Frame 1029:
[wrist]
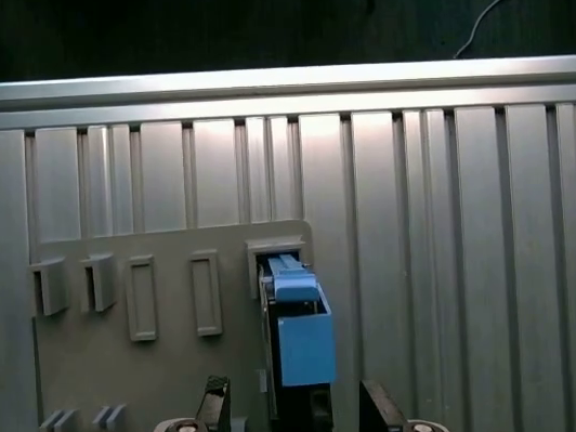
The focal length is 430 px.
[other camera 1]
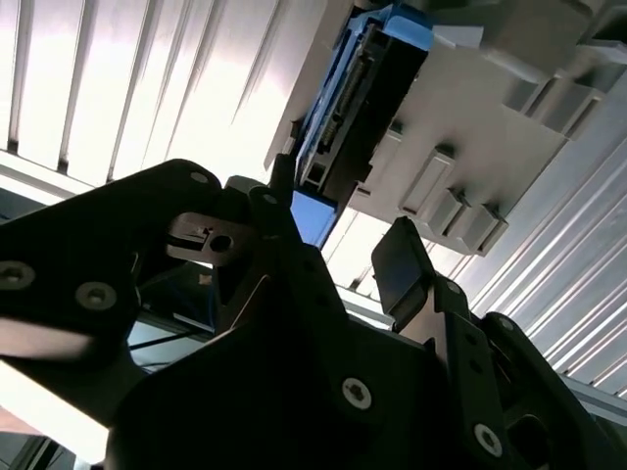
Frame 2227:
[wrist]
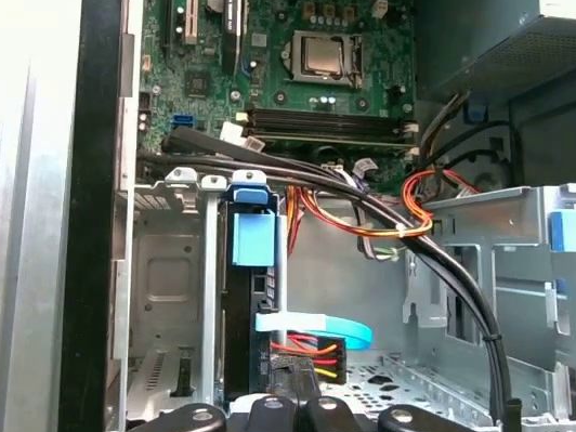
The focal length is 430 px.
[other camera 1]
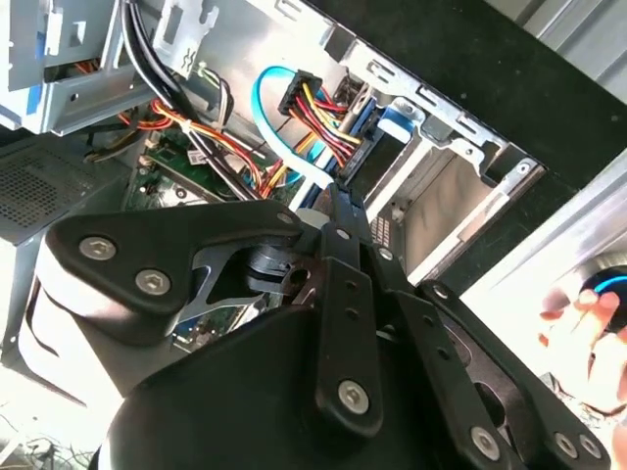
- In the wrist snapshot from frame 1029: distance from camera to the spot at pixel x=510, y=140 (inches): 13.1
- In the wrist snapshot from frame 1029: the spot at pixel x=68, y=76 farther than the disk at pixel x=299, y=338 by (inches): 38.1
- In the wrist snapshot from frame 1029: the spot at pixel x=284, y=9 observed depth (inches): 46.0
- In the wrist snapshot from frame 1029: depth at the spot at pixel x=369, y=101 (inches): 12.8
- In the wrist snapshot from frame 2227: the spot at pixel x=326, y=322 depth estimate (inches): 8.4
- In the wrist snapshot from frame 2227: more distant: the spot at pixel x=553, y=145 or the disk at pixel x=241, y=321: spot at pixel x=553, y=145
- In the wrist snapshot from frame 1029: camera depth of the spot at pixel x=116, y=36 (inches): 44.8
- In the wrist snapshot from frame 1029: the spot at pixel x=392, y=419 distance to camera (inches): 4.5
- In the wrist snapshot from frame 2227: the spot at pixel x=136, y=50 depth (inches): 7.9
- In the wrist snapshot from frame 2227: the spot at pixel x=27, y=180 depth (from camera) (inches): 13.3
